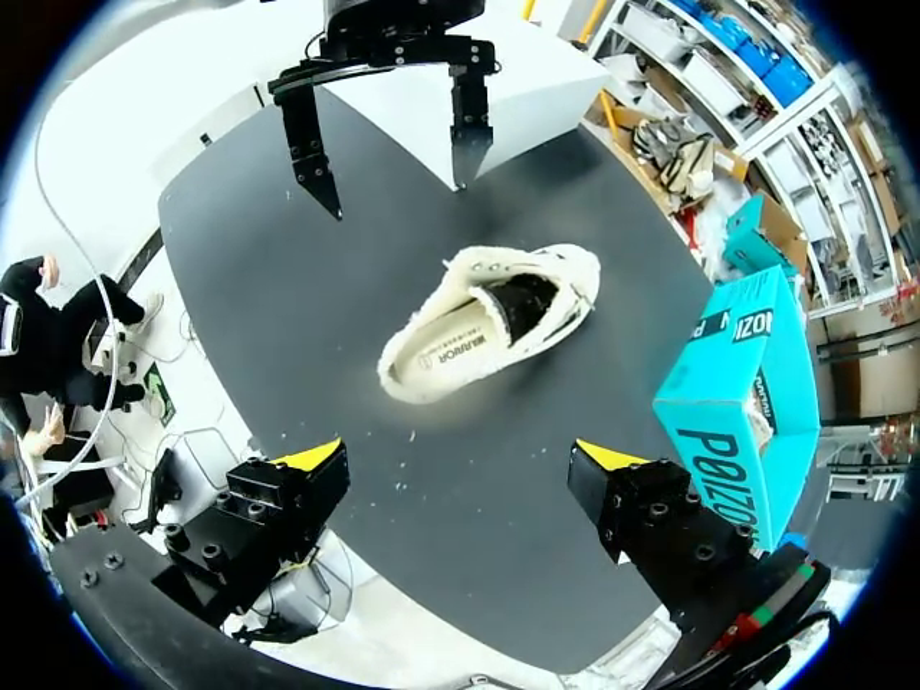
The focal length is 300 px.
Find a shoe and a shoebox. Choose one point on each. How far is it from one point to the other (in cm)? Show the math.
Shoe: pixel (503, 305), depth ≈ 25.0 cm
Shoebox: pixel (697, 406), depth ≈ 26.7 cm
Difference in the image plane ≈ 26.1 cm
Depth difference = 26.7 - 25.0 = 1.7 cm
Distance = sqrt(difference in the image plane^2 + depth difference^2) = sqrt(26.1^2 + 1.7^2) = 26.2 cm
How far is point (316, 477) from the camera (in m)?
0.077
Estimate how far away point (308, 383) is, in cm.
29.5
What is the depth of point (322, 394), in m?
0.296
